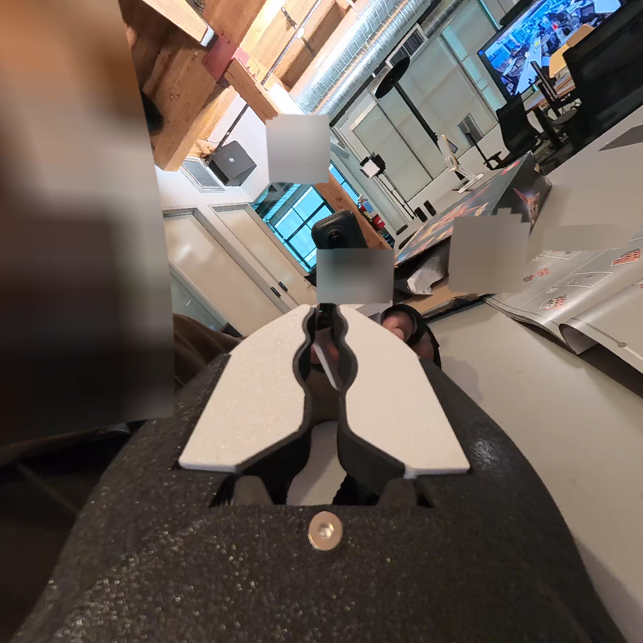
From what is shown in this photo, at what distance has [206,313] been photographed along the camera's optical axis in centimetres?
263.5

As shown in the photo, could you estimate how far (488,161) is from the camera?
3.567m

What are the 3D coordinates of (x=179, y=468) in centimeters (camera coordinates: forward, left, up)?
(6.3, 3.0, -3.2)

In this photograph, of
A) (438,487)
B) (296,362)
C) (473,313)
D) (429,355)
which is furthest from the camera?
(473,313)

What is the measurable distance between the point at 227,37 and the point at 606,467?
3.687m

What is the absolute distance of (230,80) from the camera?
9.136 feet

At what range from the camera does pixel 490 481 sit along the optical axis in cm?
6.1

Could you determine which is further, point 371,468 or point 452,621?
point 371,468

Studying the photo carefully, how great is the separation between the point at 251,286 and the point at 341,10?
394.0 centimetres

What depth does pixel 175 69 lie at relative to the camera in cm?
282.4

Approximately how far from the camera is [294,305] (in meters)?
3.664

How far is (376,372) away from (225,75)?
365.8cm

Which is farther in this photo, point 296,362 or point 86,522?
point 296,362

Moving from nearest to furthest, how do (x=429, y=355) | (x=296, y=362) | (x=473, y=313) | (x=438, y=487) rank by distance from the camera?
(x=438, y=487), (x=296, y=362), (x=429, y=355), (x=473, y=313)

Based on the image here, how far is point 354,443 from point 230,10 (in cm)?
371.4

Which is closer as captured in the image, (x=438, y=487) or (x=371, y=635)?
(x=371, y=635)

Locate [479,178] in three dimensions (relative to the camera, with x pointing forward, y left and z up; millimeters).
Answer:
(1937, -1050, 944)

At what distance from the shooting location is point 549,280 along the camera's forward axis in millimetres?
295

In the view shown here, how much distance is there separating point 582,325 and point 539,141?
4.854m

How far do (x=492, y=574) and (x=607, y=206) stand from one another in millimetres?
463

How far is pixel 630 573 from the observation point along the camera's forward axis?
0.367ft

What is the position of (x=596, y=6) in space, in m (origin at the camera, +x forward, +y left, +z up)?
(4.174, -3.910, 4.464)

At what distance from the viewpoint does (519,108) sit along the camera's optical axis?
10.926 feet
